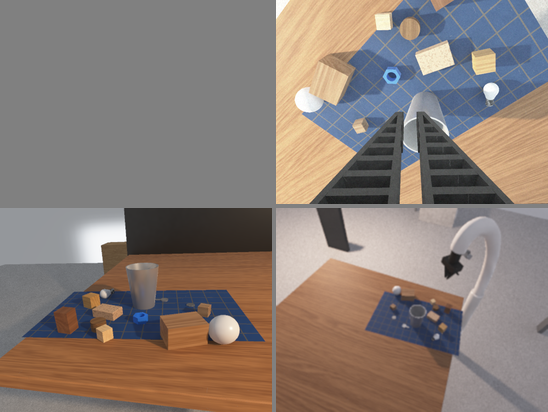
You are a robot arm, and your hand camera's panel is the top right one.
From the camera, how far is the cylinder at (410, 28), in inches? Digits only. 13.2
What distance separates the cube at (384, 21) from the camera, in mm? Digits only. 329
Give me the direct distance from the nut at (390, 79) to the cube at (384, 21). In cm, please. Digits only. 11.9
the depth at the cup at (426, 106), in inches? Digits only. 14.0
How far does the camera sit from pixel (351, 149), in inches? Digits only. 21.1
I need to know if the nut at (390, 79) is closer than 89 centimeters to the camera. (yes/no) yes
